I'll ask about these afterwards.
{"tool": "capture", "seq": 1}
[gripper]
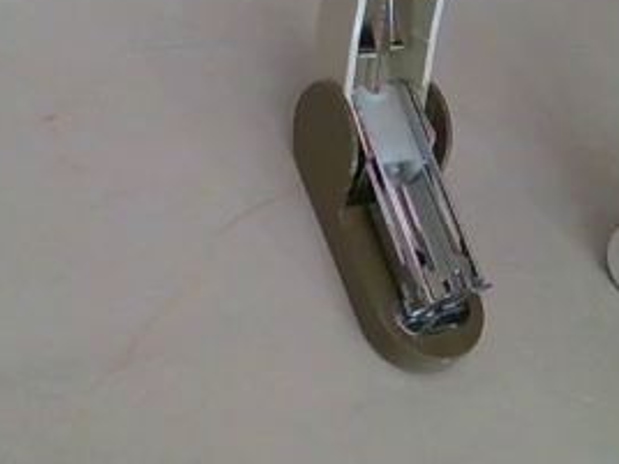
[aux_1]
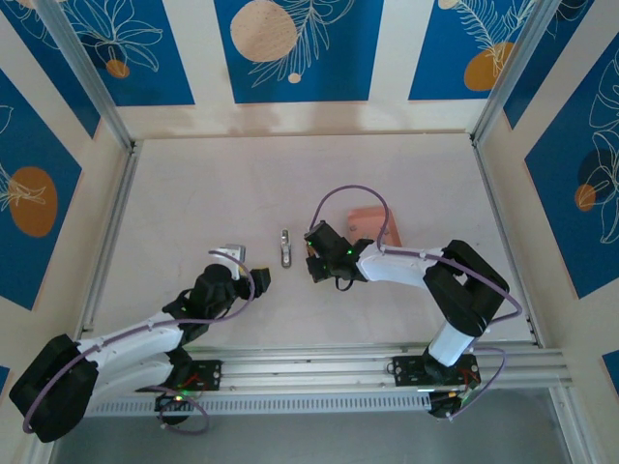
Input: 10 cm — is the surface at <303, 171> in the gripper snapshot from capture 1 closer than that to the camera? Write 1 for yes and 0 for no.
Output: 0
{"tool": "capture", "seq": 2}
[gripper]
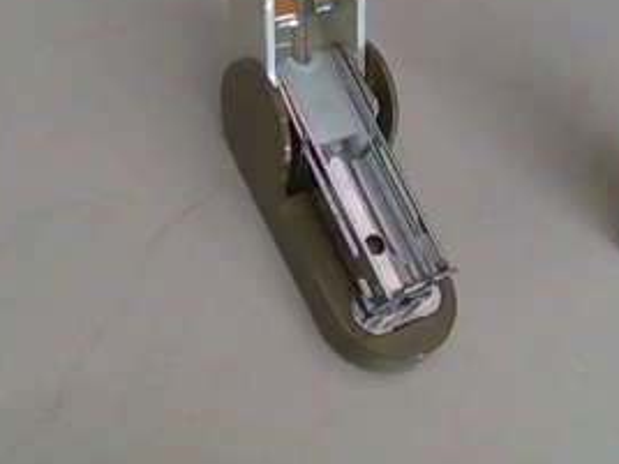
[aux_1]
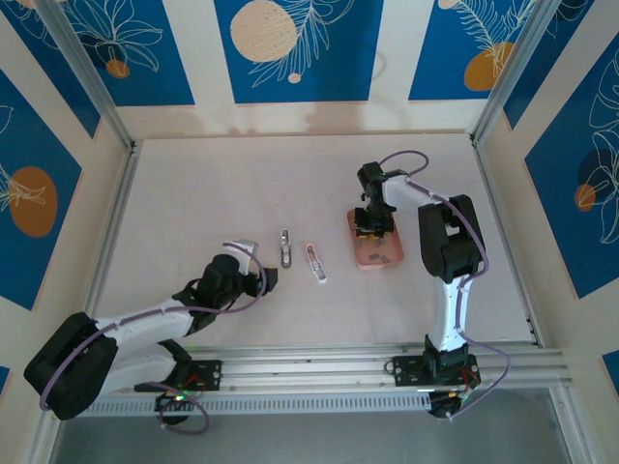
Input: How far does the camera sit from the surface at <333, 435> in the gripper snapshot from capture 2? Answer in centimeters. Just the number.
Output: 16.8
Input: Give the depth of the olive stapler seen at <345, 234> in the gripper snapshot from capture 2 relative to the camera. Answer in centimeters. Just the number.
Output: 16.8
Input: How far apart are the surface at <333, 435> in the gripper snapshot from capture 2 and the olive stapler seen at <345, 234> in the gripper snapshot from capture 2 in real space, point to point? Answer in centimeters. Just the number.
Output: 3.7
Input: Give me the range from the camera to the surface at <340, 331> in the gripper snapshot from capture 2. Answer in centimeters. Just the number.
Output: 16.9
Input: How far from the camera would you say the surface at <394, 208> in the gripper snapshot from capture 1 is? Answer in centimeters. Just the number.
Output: 19.2
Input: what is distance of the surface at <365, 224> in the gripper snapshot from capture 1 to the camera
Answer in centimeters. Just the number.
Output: 19.7
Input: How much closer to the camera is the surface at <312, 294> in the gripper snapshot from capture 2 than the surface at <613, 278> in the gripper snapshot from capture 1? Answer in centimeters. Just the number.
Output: 5.6
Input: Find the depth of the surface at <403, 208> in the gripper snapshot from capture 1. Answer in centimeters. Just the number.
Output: 19.2
